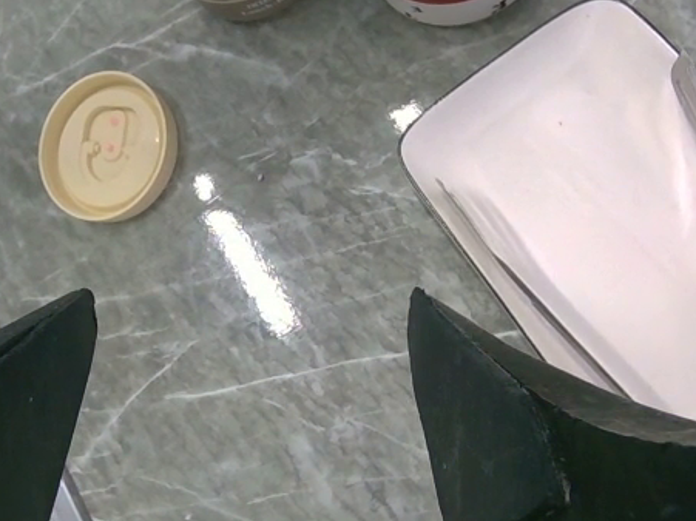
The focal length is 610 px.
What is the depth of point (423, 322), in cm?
13.2
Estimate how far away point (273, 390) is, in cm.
41.4
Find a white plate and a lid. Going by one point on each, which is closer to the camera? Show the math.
White plate: at (568, 133), depth ≈ 35.7 cm
Lid: at (108, 142), depth ≈ 47.8 cm
Compare the depths: 35.7 < 47.8
Closer: white plate
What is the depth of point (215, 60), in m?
0.459
